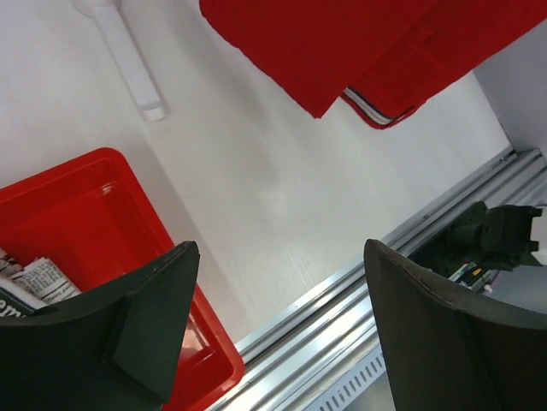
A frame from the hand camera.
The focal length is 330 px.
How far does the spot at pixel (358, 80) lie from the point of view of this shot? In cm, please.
30.4 cm
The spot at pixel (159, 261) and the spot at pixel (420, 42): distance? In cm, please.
24.5 cm
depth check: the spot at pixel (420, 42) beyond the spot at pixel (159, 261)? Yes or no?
yes
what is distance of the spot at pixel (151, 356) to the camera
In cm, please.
9.8 cm
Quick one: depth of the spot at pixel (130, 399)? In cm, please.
8.5 cm
